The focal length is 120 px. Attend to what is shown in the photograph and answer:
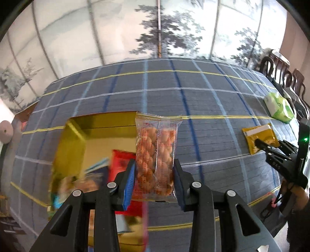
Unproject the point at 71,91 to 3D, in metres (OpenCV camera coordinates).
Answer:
(-0.317, -0.156, 0.357)

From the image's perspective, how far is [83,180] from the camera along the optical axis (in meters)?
0.151

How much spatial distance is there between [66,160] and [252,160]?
0.408 meters

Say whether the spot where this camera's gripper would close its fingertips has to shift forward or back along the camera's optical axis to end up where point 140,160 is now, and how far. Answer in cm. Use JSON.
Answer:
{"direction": "back", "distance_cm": 2.6}

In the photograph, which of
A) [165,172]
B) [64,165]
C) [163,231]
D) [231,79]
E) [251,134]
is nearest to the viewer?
[165,172]

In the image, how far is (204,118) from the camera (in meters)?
0.260

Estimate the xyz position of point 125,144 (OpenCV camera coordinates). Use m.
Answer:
(-0.059, 0.026, 0.230)

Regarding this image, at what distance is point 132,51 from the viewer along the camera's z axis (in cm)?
78.3

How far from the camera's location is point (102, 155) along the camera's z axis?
0.219 meters

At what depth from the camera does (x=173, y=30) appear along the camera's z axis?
2.101ft

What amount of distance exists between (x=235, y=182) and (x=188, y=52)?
1.012 metres

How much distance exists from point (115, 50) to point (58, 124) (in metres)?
0.798

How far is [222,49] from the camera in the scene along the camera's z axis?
784 mm

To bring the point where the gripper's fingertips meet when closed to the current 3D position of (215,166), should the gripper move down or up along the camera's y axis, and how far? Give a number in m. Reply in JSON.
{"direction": "down", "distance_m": 0.032}

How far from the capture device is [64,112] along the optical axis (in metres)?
0.296

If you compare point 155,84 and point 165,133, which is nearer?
point 165,133

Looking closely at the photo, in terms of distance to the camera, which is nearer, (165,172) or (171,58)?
(165,172)

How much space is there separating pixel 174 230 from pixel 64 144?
10.29 inches

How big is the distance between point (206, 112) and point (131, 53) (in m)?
0.841

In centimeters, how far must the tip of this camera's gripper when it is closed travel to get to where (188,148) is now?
11.3

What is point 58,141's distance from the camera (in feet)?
0.781

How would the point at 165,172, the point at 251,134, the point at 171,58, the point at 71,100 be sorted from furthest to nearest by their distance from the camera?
the point at 171,58 > the point at 71,100 > the point at 251,134 > the point at 165,172

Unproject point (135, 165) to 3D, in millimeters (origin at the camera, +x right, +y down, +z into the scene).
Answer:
(-17, 30, 105)

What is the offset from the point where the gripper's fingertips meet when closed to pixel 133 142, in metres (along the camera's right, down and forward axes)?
(-0.042, -0.013, 0.101)

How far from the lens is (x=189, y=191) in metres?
0.072

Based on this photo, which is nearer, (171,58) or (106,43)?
(171,58)

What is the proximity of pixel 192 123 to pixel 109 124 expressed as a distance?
0.180 m
